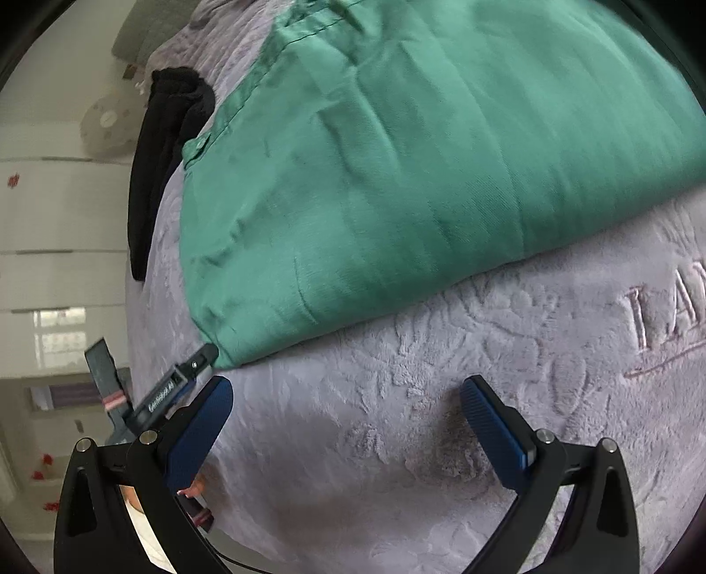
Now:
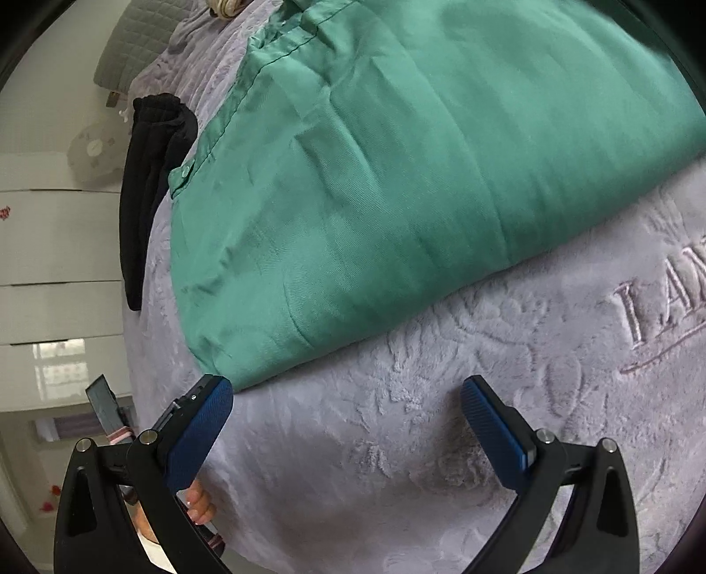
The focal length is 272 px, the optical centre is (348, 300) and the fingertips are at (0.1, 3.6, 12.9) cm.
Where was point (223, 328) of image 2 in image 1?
[229, 301]
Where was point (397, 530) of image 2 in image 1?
[387, 519]
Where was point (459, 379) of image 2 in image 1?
[464, 367]
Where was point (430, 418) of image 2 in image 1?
[432, 405]
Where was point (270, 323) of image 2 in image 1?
[277, 297]
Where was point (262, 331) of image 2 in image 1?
[268, 304]
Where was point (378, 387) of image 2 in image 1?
[381, 369]
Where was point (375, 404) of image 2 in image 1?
[377, 386]
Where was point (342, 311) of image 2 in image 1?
[352, 288]
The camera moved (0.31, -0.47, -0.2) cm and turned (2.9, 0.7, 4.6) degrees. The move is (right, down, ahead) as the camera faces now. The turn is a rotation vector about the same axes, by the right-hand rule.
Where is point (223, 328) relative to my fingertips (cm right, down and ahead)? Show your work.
Match in image 1: (229, 301)
Lens distortion: small
Without the rotation = (229, 301) rotated by (-2.9, -0.7, -4.6) degrees = (226, 325)
Shift in x = 226 − 223 = 3 px, too small to triangulate
Depth by eye ≈ 21.8 cm
Right of the camera ≈ -10.8 cm
Down from the camera ≈ 2.4 cm
From the fingertips = (right, down, depth) − fingertips = (-10.8, 2.4, 21.8) − (0.1, 3.6, 12.9) = (-10.9, -1.2, 8.9) cm
Is that point where the fingertips would close? no
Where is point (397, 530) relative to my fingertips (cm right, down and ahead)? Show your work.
Match in image 1: (387, 519)
Lens distortion: too large to triangulate
Depth by eye ≈ 13.1 cm
Right of the camera ≈ 3.3 cm
Down from the camera ≈ 15.4 cm
From the fingertips = (right, down, depth) − fingertips = (3.3, 15.4, 13.1) − (0.1, 3.6, 12.9) = (3.2, 11.8, 0.2) cm
Is that point where the fingertips would close? no
